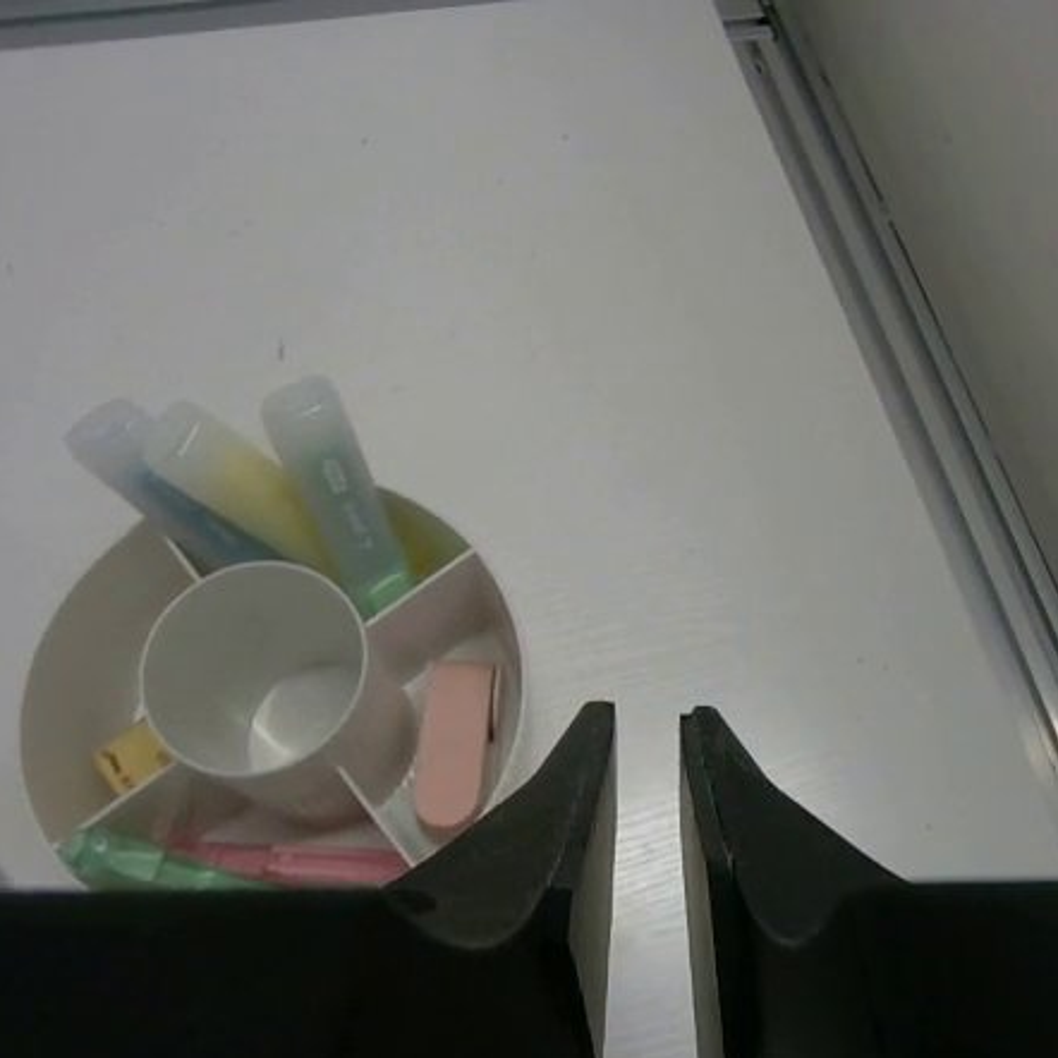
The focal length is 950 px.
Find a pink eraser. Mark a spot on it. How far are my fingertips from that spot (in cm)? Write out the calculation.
Where the fingertips would meet: at (645, 723), depth ≈ 14.9 cm
Pink eraser: at (458, 745), depth ≈ 30.8 cm
Ahead = object depth - fingertip depth = 30.8 - 14.9 = 15.9 cm
Right of the fingertips ≈ -6.4 cm
Down from the fingertips ≈ 3.0 cm
Straight-line distance = sqrt(ahead^2 + right^2 + down^2) = sqrt(15.9^2 + (-6.4)^2 + 3.0^2) = 17.4 cm
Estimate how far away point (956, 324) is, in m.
0.499
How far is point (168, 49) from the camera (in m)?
0.497
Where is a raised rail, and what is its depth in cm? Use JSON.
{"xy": [958, 477], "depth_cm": 45.6}
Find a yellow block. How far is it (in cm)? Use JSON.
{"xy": [120, 759], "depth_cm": 30.0}
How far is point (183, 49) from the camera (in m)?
0.498
